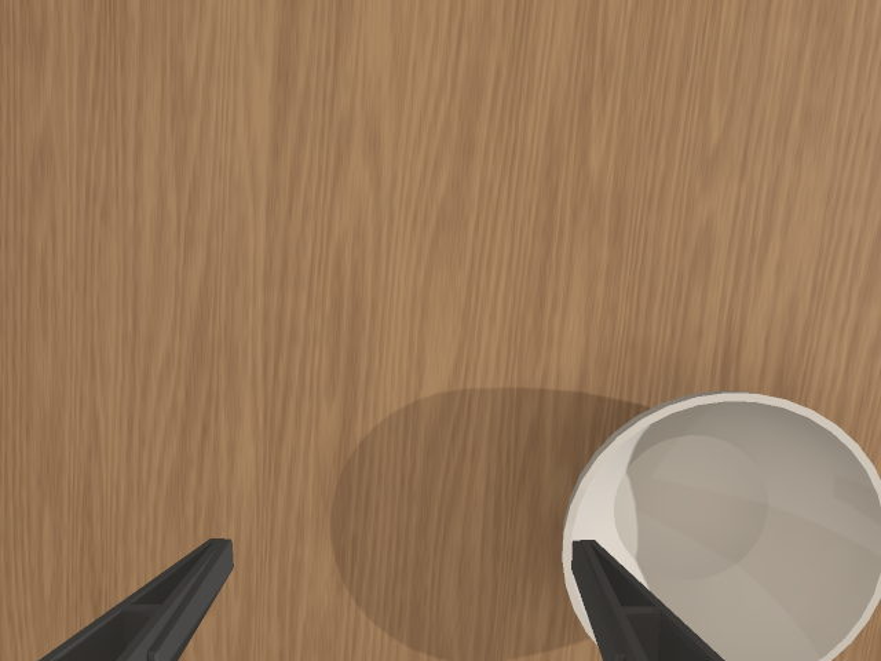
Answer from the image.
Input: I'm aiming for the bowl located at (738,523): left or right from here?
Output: right
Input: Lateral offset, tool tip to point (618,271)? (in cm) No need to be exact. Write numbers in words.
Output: eight centimetres to the right
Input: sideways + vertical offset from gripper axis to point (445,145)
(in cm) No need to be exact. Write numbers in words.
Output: one centimetre to the right and ten centimetres up
